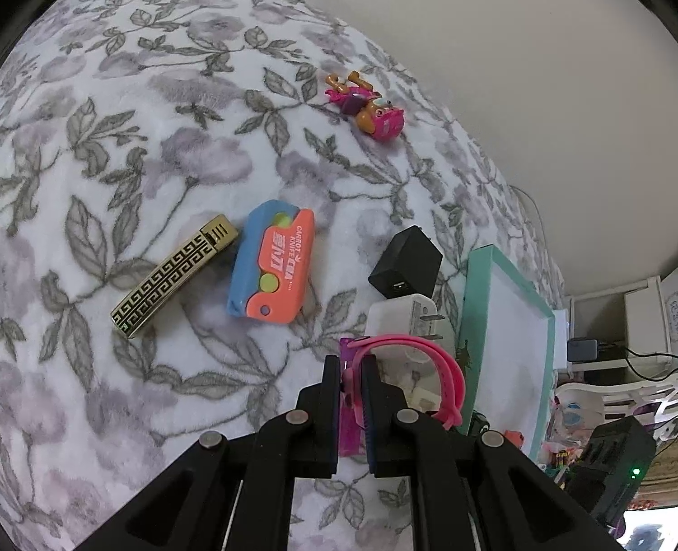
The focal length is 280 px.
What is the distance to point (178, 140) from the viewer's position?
14.9cm

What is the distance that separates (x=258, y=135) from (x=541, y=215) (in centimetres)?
54.2

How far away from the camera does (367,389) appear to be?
93 millimetres

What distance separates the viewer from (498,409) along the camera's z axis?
0.263 meters

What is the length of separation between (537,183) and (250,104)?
492mm

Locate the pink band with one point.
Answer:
(411, 366)

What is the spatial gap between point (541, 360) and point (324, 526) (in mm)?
389

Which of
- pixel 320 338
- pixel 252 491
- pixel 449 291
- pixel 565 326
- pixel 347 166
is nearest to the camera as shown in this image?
pixel 252 491

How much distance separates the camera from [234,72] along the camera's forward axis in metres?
0.181

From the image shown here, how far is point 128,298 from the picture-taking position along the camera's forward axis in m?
0.105

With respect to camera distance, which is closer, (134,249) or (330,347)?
(134,249)

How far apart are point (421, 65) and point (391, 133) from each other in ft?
0.778

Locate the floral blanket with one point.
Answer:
[122, 118]

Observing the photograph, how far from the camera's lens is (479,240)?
30.1cm

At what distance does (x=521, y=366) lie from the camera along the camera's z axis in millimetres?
311

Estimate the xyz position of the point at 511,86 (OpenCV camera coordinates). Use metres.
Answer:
(0.260, -0.299, 0.291)

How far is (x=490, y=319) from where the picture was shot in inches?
11.03

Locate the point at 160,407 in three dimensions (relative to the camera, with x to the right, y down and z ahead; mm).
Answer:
(-98, 70, 116)

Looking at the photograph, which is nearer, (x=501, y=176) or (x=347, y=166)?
(x=347, y=166)
